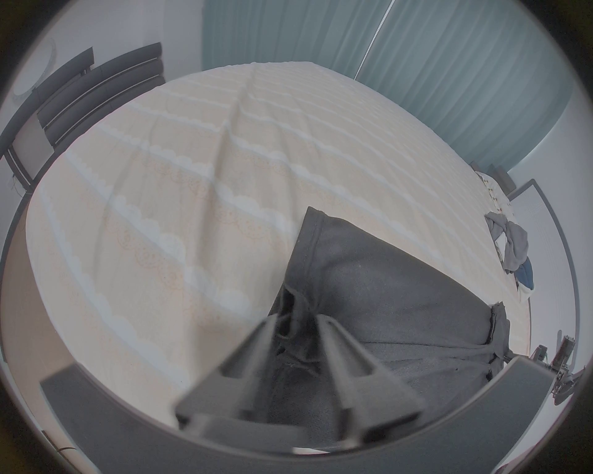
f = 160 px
Taking depth into account, the point at (x=158, y=210) and the point at (x=156, y=231) are 2.2 cm apart.
From where the picture was taken, the point at (x=158, y=210) is about 11.6 cm away.
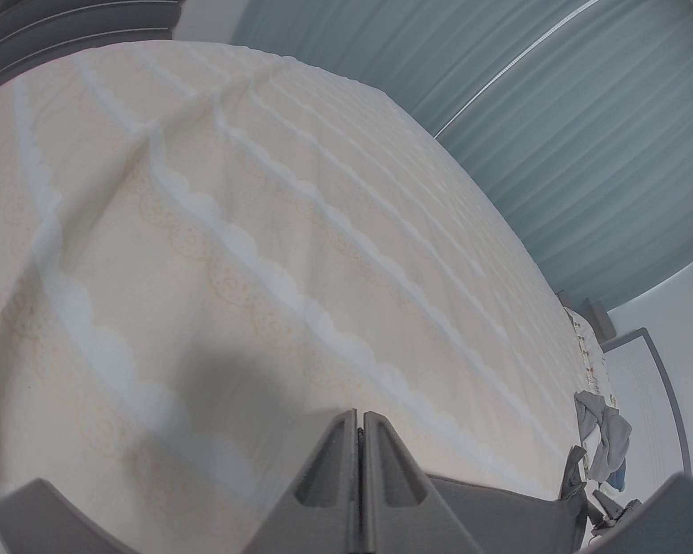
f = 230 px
Taking depth into account, the point at (x=298, y=175) and the point at (x=460, y=245) are 23.7 cm apart.
From where the picture was taken, the point at (x=153, y=372) is about 6.6 cm away.
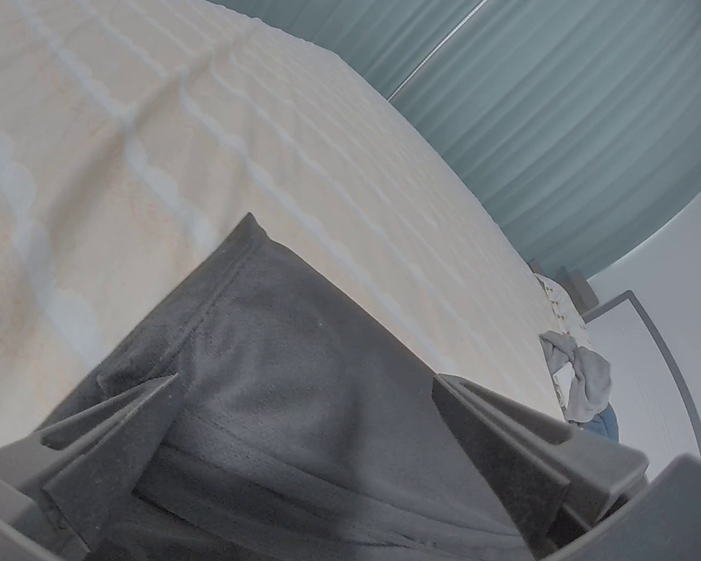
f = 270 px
Taking depth into account, the point at (x=483, y=107) and the point at (x=317, y=227) are 151.9 cm apart.
From where the picture was taken, the point at (x=431, y=72) is about 117.4 cm away.
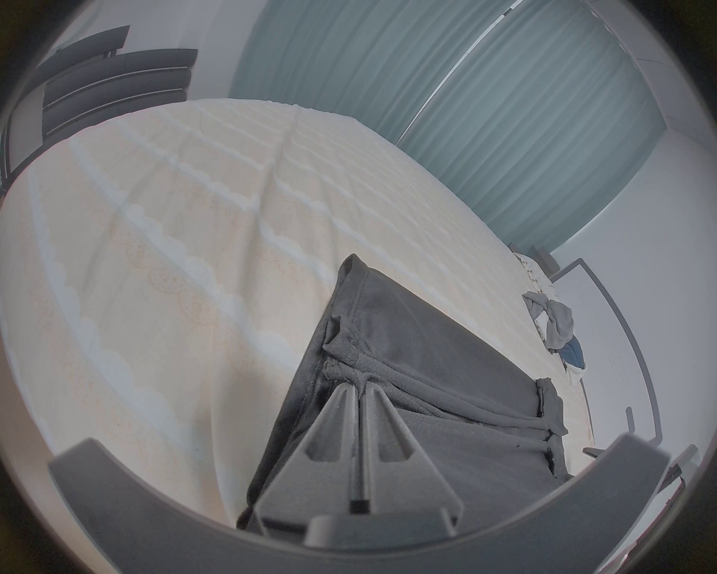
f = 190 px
Taking depth into account, the point at (x=459, y=363) and the point at (x=509, y=219) are 179.0 cm apart.
From where the picture was taken, the point at (x=412, y=252) is about 27.1 cm away.
